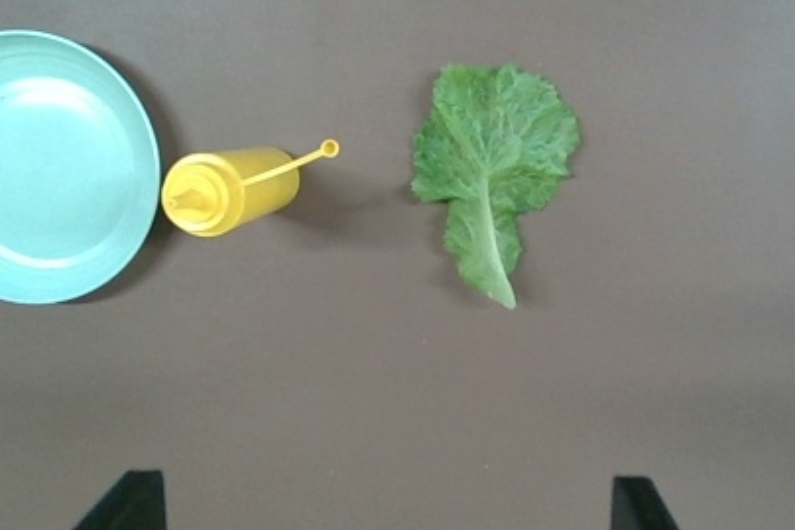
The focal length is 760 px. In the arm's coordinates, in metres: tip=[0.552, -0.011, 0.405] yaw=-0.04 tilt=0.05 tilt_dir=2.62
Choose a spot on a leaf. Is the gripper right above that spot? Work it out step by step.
Leaf: at (500, 134)
Spot straight below the gripper: (449, 249)
Error right in the image ≈ 0.037 m
Error up in the image ≈ 0.081 m
Image right, in the arm's axes = (cos(yaw), sin(yaw)) = (cos(-0.04), sin(-0.04)) = (0.999, -0.040)
Image up, in the arm's axes = (-sin(yaw), cos(yaw)) = (0.040, 0.999)
Move = error right × image right + error up × image up = 0.037 × (0.999, -0.040) + 0.081 × (0.040, 0.999) = (0.040, 0.079) m
Goal = tip + move = (0.552, -0.011) + (0.040, 0.079) = (0.592, 0.068) m
Distance to move = √(0.040² + 0.079²) = 0.089 m
Lined up (within 0.02 m)? 0.089 ≥ 0.02, so no
